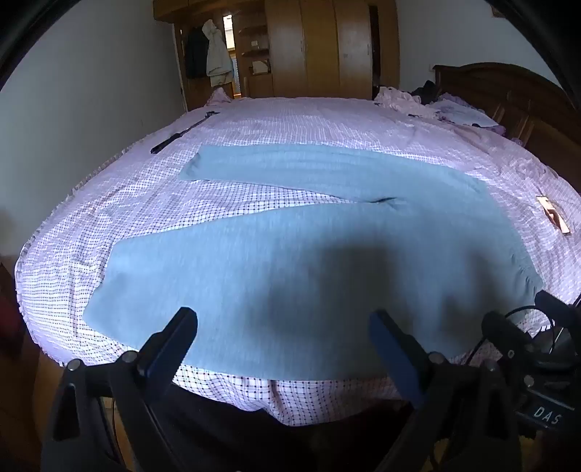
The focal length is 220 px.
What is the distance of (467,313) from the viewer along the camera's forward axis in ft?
0.562

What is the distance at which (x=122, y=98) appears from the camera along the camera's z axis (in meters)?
1.440

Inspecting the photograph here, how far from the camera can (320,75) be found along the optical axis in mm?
2052

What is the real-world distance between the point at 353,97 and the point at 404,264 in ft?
9.131

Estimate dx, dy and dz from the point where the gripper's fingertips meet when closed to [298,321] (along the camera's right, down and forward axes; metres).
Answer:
(0.016, 0.031, 0.060)

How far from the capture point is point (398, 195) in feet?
0.963

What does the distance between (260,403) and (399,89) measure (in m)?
3.249

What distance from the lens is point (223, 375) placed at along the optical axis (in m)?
0.170

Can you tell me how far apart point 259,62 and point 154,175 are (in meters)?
2.759

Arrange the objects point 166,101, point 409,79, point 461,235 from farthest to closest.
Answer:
point 166,101
point 409,79
point 461,235

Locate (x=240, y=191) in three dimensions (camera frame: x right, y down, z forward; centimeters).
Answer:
(-6.2, -8.6, 32.8)

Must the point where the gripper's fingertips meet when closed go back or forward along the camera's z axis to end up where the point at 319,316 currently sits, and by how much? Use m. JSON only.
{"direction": "forward", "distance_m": 0.061}

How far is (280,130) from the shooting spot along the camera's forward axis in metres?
0.558

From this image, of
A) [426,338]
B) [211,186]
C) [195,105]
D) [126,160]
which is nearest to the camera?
[426,338]

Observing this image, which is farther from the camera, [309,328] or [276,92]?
[276,92]

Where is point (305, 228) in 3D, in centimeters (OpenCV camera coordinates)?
(2.6, -2.2, 24.3)

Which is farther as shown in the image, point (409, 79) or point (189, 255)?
point (409, 79)

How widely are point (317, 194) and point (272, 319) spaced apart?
0.600 feet

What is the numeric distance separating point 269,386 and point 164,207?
0.294 metres

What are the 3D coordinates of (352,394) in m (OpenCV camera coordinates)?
(0.067, 0.138, 0.170)

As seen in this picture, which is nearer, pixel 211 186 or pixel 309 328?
pixel 309 328

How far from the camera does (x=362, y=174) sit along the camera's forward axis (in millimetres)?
343

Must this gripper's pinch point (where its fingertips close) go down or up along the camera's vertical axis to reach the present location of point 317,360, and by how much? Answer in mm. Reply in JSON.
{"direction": "down", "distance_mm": 61}

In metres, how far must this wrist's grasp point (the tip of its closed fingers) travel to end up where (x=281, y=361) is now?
0.076

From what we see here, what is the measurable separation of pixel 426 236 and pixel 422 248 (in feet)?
0.078

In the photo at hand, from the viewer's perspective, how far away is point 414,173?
0.354 m

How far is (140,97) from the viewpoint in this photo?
5.645 feet
